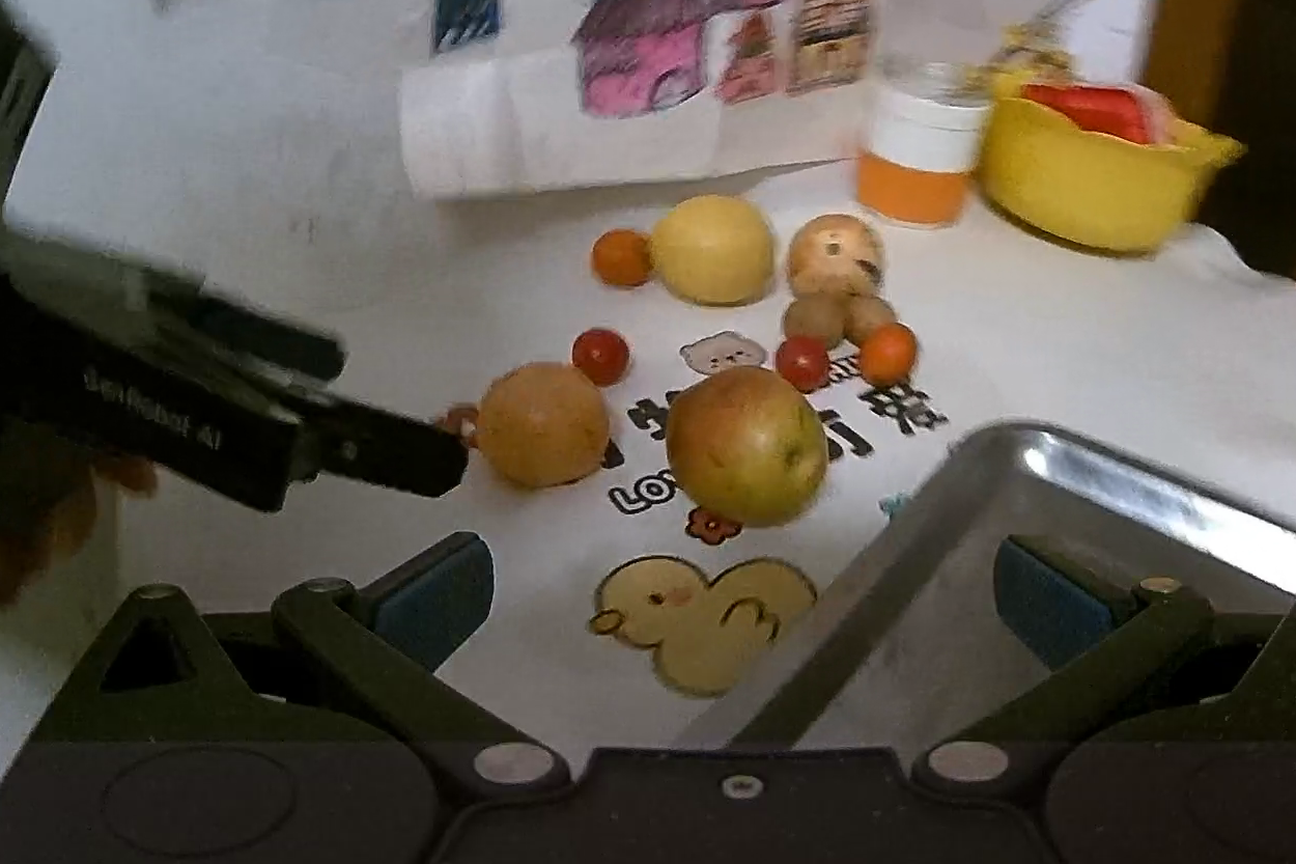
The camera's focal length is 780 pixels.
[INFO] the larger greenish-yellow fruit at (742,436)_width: 5.3 cm.
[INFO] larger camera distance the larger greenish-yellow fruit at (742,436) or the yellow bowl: The yellow bowl.
